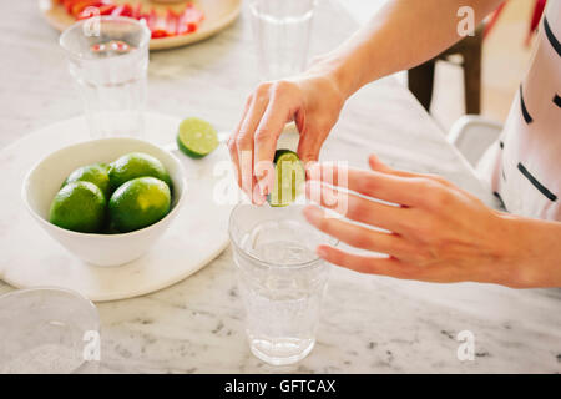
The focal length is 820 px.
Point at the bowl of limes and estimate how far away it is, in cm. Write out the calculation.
Position in the image: (106, 197)
Endpoints: (25, 203), (183, 192)
Size in the image = sqrt((183 - 25)^2 + (203 - 192)^2) = 158 px
Actual size ≈ 14.0 cm
Distance from the camera = focal length * actual size / size in the image = 820 * 14.0 / 158 = 72.7 cm
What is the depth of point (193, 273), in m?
0.762
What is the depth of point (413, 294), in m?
0.756
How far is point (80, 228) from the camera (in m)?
0.701
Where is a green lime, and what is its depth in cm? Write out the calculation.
Position in the image: (139, 203)
Endpoints: (110, 221), (168, 187)
Size in the image = sqrt((168 - 110)^2 + (221 - 187)^2) = 67 px
Actual size ≈ 5.8 cm
Distance from the camera = focal length * actual size / size in the image = 820 * 5.8 / 67 = 71.0 cm
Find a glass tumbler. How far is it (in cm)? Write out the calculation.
Position in the image: (278, 279)
Endpoints: (269, 207), (289, 363)
Size in the image = sqrt((289 - 269)^2 + (363 - 207)^2) = 157 px
Actual size ≈ 13.3 cm
Distance from the camera = focal length * actual size / size in the image = 820 * 13.3 / 157 = 69.5 cm
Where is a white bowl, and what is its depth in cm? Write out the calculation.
Position in the image: (89, 242)
Endpoints: (23, 186), (176, 213)
Size in the image = sqrt((176 - 23)^2 + (213 - 186)^2) = 155 px
Actual size ≈ 14.0 cm
Distance from the camera = focal length * actual size / size in the image = 820 * 14.0 / 155 = 74.1 cm
